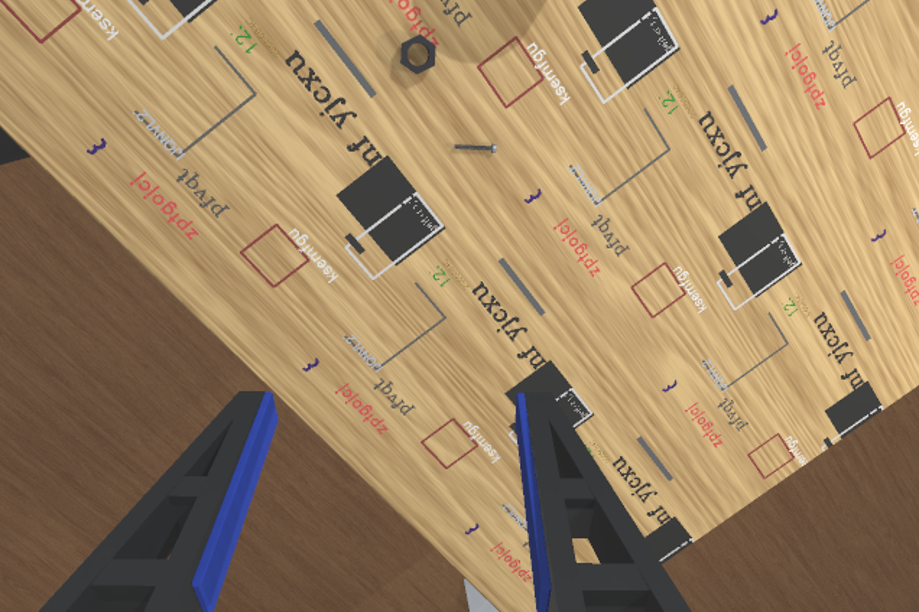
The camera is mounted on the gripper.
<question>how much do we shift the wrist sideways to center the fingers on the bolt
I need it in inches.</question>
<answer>Probably 0.9 inches right.</answer>
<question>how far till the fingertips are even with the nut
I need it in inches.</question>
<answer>It's 10.7 inches.</answer>
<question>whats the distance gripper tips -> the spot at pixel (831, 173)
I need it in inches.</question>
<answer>That's about 16.4 inches.</answer>
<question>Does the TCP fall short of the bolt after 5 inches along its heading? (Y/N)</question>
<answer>Y</answer>
